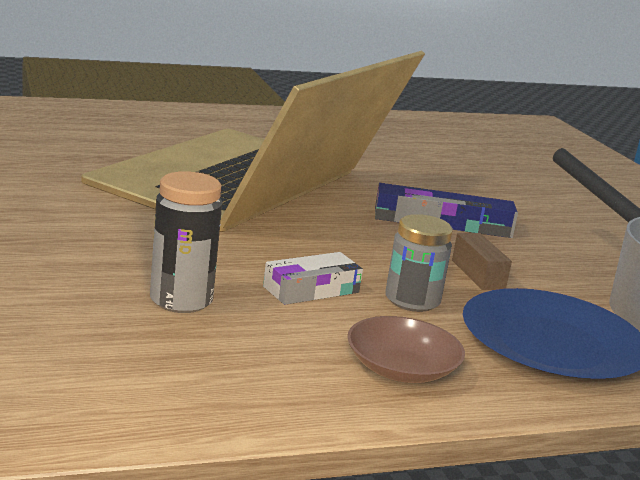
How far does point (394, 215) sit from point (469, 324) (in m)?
0.324

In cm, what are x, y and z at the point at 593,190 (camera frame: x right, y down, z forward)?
(34.5, -6.2, 125.6)

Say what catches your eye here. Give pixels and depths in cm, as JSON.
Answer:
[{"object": "block", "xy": [481, 261], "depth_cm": 116.7}]

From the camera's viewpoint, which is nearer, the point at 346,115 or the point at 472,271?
the point at 472,271

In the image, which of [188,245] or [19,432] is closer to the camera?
[19,432]

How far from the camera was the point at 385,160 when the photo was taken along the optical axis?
5.199 feet

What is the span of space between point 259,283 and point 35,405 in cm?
33.5

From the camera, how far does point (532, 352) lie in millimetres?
1028

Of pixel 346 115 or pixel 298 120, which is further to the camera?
pixel 346 115

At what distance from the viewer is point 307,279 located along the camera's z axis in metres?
1.068

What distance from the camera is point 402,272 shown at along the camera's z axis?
3.523ft

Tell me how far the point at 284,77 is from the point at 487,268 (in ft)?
15.294

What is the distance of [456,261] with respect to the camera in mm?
1226

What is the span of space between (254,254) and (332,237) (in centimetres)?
12.5

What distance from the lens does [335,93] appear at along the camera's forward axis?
3.977 feet

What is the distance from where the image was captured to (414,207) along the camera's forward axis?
132.7 centimetres

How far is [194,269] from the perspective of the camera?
996 millimetres

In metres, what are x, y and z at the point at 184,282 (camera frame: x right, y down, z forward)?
(-0.136, 0.043, 0.998)
